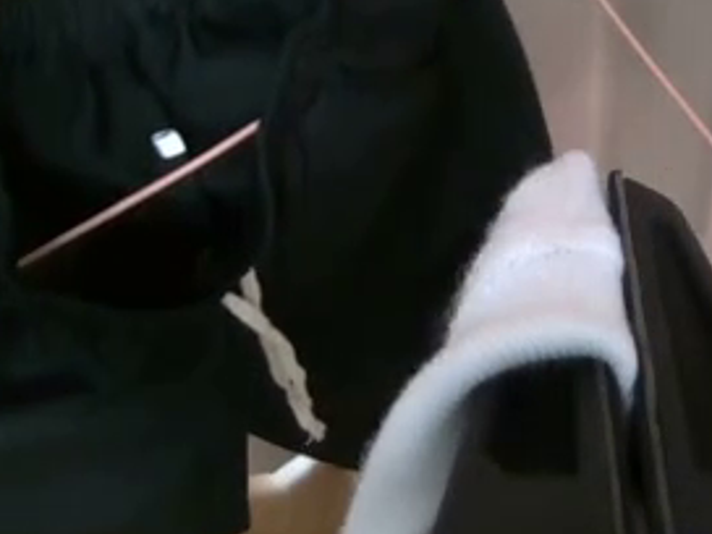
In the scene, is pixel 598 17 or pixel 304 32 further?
pixel 598 17

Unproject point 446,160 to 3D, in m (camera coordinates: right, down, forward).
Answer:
(0.060, -0.070, 0.550)

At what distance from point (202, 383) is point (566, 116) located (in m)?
0.37

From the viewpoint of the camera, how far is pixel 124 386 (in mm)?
494

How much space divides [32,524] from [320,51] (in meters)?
0.34

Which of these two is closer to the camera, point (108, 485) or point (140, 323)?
point (140, 323)

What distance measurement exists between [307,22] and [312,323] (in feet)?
0.64

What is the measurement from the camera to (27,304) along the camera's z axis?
432mm

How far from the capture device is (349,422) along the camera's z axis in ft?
2.10

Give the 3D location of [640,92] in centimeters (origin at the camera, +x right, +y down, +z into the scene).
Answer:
(23.1, -14.4, 66.2)

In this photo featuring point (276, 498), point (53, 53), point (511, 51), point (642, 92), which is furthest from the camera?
point (276, 498)

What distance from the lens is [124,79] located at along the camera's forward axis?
445 millimetres

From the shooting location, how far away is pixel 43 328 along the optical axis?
1.452ft

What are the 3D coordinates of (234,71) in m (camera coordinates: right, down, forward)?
(-0.060, -0.102, 0.458)

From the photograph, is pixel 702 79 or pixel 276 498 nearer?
pixel 702 79

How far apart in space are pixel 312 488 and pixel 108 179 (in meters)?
1.05

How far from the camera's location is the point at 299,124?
471mm

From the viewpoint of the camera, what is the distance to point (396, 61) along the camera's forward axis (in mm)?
485

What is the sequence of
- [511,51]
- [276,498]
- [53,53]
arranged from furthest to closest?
[276,498], [511,51], [53,53]

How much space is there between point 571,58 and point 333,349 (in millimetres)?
295

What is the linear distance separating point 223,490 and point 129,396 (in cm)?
22.5

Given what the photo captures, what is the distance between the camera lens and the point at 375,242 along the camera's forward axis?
1.802 feet

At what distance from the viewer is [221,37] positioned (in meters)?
0.45
